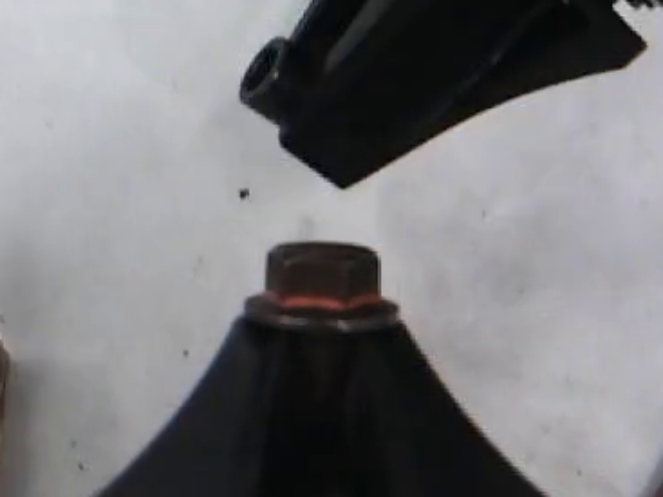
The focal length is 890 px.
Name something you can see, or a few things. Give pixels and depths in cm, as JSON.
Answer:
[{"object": "bolt", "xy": [324, 279], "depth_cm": 10.6}]

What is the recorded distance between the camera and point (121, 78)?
10.13 inches

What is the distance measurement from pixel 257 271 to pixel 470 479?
0.176 m

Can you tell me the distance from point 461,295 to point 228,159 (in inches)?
3.10

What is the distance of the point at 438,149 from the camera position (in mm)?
272

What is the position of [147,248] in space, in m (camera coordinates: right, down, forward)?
(-0.051, 0.000, 0.250)

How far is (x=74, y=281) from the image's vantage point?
0.802 ft

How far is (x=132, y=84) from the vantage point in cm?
25.8

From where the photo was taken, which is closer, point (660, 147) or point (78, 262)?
point (78, 262)

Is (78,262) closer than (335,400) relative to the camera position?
No

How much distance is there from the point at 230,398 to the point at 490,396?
17.8cm

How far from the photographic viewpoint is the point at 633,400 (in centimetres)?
26.9

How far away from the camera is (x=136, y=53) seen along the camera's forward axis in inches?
10.22

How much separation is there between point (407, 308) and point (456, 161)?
4.8 cm

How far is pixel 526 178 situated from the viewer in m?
0.276

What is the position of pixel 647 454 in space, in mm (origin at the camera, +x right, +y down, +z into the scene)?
(90, 58, 267)

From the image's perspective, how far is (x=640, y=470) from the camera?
265 mm

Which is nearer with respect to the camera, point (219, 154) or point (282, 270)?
point (282, 270)
